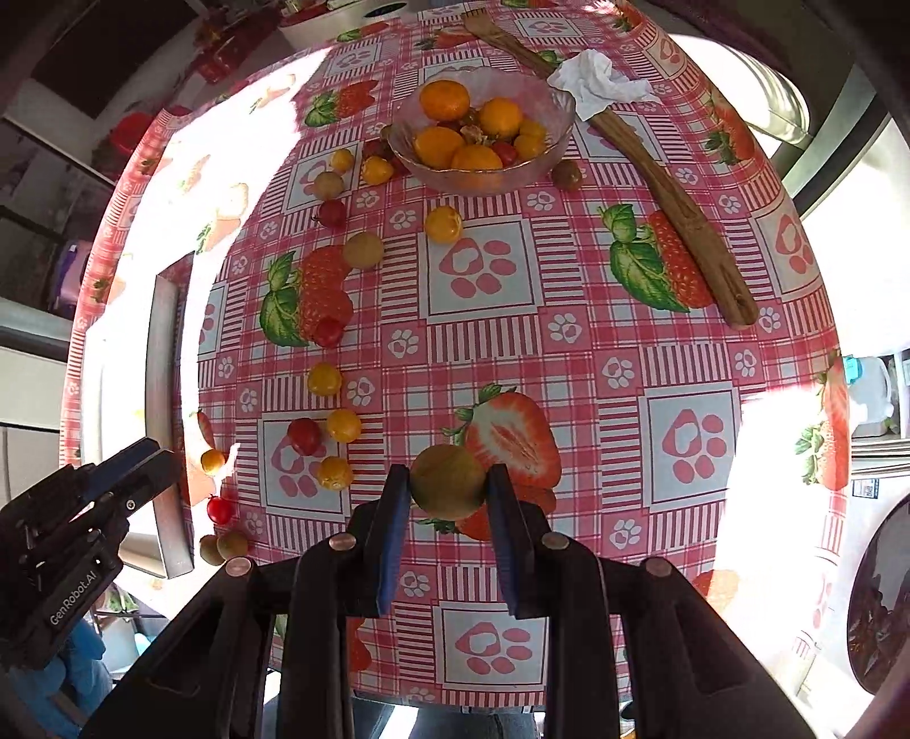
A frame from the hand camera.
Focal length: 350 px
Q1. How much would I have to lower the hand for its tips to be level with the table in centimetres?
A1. 6.9 centimetres

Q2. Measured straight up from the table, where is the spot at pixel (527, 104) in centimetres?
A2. 2.8 centimetres

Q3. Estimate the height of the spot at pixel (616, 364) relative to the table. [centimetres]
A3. 0.0 centimetres

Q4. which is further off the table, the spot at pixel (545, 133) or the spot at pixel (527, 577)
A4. the spot at pixel (527, 577)

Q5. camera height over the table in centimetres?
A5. 19.9 centimetres

